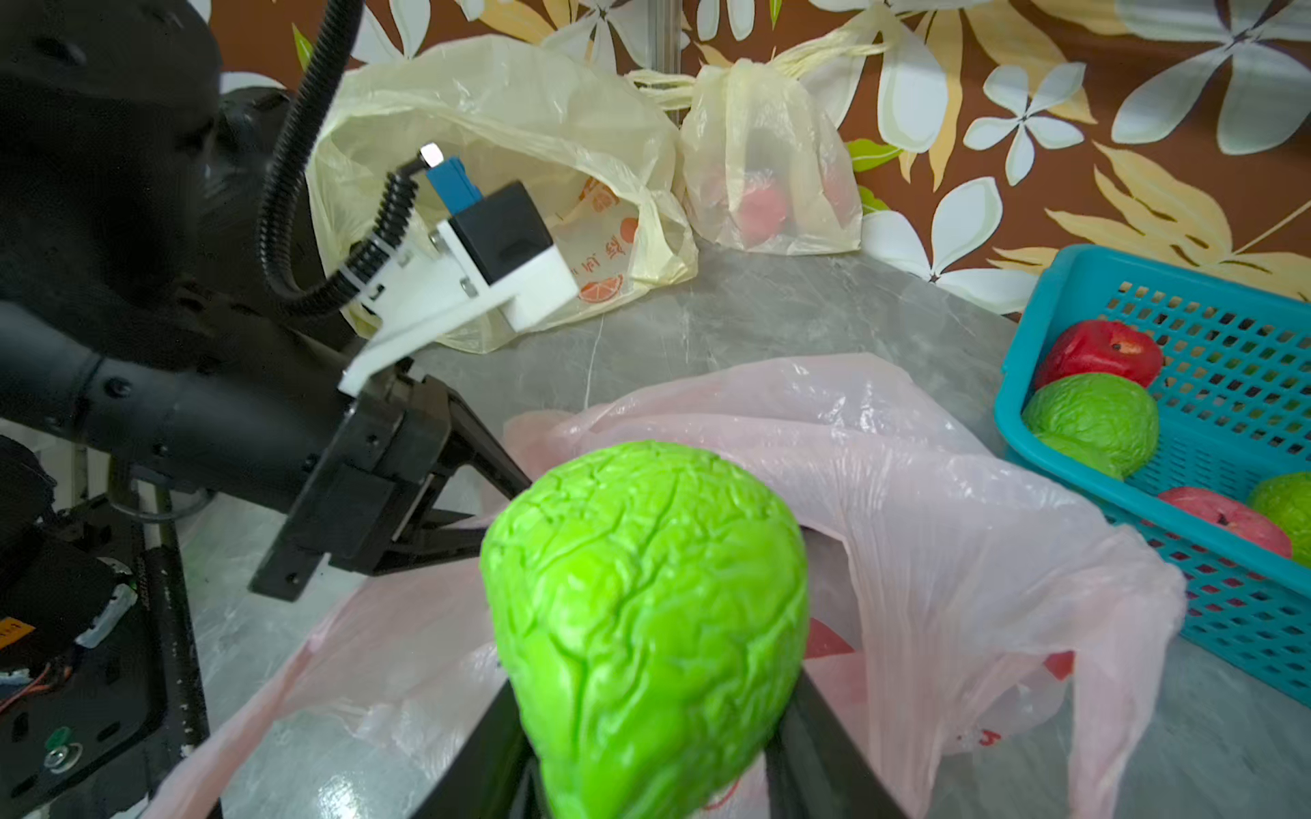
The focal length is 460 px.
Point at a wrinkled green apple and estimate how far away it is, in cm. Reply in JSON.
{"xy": [645, 618], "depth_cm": 6.6}
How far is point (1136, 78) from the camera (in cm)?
37.3
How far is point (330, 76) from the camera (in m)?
0.154
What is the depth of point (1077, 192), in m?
0.431
